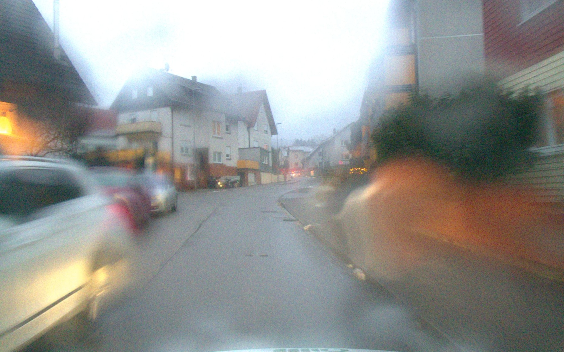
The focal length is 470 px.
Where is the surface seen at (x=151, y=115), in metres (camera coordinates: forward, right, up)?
(47.62, -13.53, 5.53)

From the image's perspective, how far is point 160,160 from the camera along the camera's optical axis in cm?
4470

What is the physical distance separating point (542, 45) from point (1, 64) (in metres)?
16.8

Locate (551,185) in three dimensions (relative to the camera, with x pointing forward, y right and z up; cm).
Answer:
(942, 527, -24)

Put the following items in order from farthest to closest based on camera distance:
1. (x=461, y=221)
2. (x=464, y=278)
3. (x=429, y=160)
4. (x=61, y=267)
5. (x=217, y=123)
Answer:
(x=217, y=123) > (x=429, y=160) > (x=461, y=221) > (x=464, y=278) > (x=61, y=267)

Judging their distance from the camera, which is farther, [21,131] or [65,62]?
[65,62]

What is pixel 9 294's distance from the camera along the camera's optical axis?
3078mm

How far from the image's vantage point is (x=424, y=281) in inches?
249

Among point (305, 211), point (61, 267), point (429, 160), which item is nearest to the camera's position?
point (61, 267)

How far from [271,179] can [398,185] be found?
1944 inches

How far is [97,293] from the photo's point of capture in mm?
4432

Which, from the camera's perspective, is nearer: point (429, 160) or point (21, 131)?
point (429, 160)

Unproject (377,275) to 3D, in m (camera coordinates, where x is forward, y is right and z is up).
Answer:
(6.86, 1.32, -1.41)

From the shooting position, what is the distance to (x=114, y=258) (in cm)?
482

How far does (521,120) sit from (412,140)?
11.1 ft

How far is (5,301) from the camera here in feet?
10.1

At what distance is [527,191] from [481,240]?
2956 millimetres

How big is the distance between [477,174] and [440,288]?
3.37 meters

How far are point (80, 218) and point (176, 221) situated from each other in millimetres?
11185

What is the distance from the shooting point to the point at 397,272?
276 inches

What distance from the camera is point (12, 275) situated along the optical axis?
3157mm

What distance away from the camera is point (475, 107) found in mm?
8510

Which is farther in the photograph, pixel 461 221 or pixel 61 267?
pixel 461 221
